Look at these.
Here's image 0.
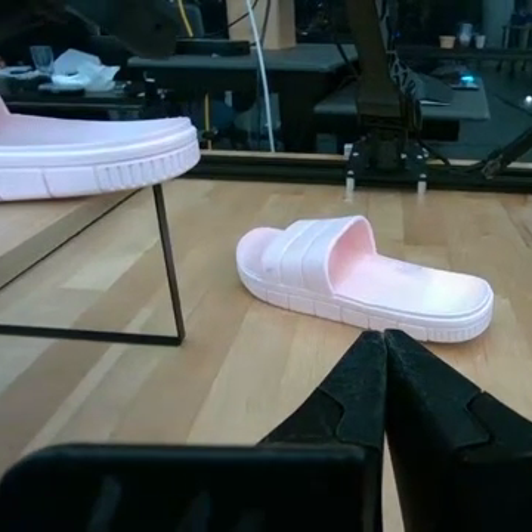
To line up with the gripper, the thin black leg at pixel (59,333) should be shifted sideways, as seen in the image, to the right.
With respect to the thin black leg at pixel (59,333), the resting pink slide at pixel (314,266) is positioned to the right in the frame.
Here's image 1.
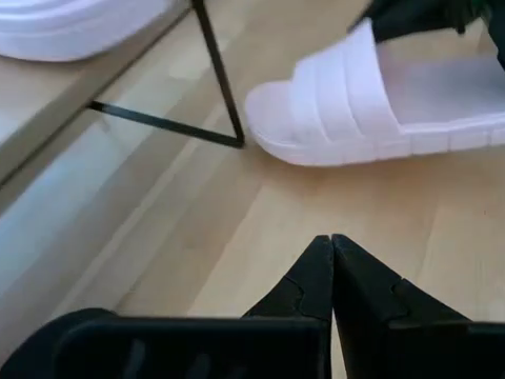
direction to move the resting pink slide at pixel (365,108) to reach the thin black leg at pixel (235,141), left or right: left
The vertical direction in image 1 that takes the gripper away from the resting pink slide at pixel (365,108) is down.
